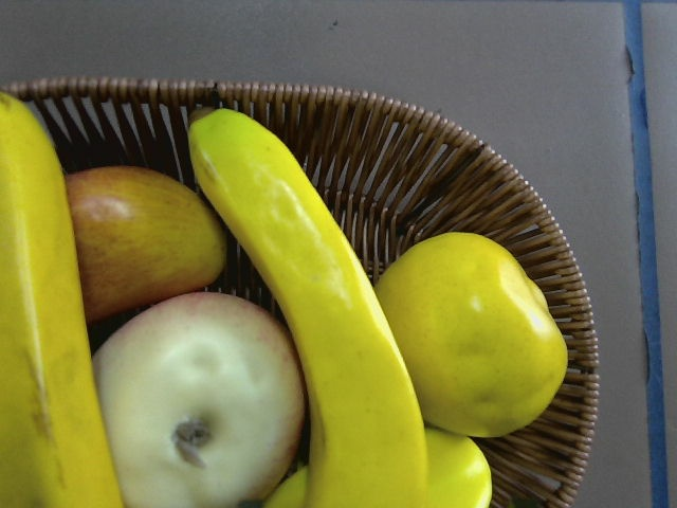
depth to the spot at <168, 66>	0.221 meters
camera depth of the spot at <204, 448>	0.147 meters
the spot at <282, 460> observed depth	0.158 meters
